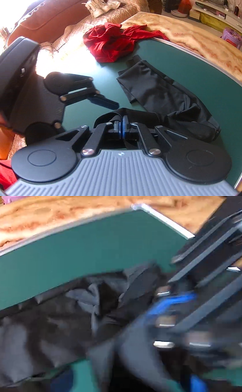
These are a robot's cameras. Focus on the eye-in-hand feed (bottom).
pixel [104, 256] distance to camera (cm):
41.0
far object pixel [28, 370] vs the mat located at [55, 260]:
mat located at [55, 260]
distance camera to pixel [165, 231] (cm):
51.0
distant one of pixel [61, 257], pixel [232, 212]:
pixel [61, 257]
pixel [110, 221]-pixel [199, 321] closer to camera:
pixel [199, 321]
direct distance the mat located at [55, 260]–pixel [232, 212] (cm):
31.8
